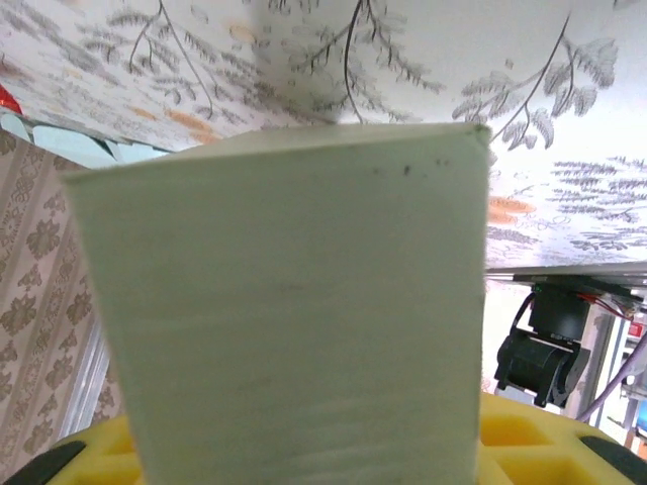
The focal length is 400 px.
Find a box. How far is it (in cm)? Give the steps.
Position in the image: (294, 304)
Edge pixels: (96, 304), (483, 304)
Apparent size = 483 - 96 = 387 px
Physical size: about 4.8 cm
Distance = focal length * physical size / apparent size = 400 * 4.8 / 387 = 5.0 cm
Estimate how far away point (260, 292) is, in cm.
4.8
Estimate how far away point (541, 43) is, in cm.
8.8
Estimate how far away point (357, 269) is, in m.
0.049
